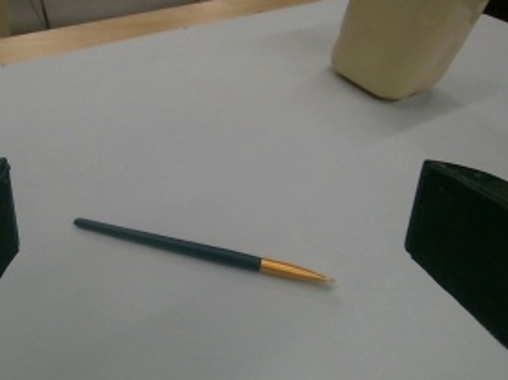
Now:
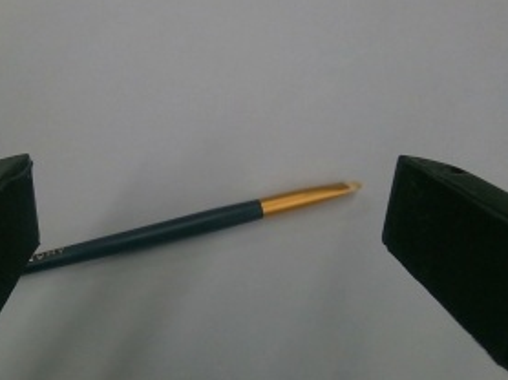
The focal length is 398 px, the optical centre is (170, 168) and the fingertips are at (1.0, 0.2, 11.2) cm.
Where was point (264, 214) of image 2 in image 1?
[260, 268]
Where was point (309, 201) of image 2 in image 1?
[298, 274]
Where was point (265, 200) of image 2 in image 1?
[264, 259]
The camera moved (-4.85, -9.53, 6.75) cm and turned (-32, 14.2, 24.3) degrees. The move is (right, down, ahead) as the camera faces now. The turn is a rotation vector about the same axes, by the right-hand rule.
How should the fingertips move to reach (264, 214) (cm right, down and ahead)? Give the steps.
In image 1: (260, 268)
Lens distortion: small
Without the rotation = (260, 268) rotated by (32, -14.2, -24.3) degrees = (147, 20)
Parallax in y = 20 - 214 = -194 px
Pixels from centre = 20 - 168 = -148 px
Depth = (focal length * move down - pixels from centre * move ahead) / parallax = (398 * (-9.53) - (-148) * 6.75) / (-194) = (-3792.94 - (-999)) / (-194) = -2793.94 / (-194) = 14.4 cm
Right of the camera = (x - centre x) * depth / focal length = (264 - 170) * 14.4 / 398 = 3.4 cm
Down from the camera = (y - centre y) * depth / focal length = (214 - 168) * 14.4 / 398 = 1.7 cm
From the fingertips = (right, down, depth) - fingertips = (3.4, 1.7, 14.4) - (1.0, 0.2, 11.2) = (2.4, 1.5, 3.2) cm
Between the fingers? no
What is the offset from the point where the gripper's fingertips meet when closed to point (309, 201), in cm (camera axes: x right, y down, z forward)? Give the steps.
In image 1: (298, 274)
Lens distortion: small
Without the rotation = (298, 274) rotated by (32, -14.2, -24.3) degrees = (182, 10)
Parallax in y = 10 - 201 = -191 px
Pixels from centre = 10 - 168 = -158 px
Depth = (focal length * move down - pixels from centre * move ahead) / parallax = (398 * (-9.53) - (-158) * 6.75) / (-191) = (-3792.94 - (-1066.5)) / (-191) = -2726.44 / (-191) = 14.3 cm
Right of the camera = (x - centre x) * depth / focal length = (309 - 170) * 14.3 / 398 = 5.0 cm
Down from the camera = (y - centre y) * depth / focal length = (201 - 168) * 14.3 / 398 = 1.2 cm
From the fingertips = (right, down, depth) - fingertips = (5.0, 1.2, 14.3) - (1.0, 0.2, 11.2) = (4.0, 1.0, 3.1) cm
Between the fingers? no
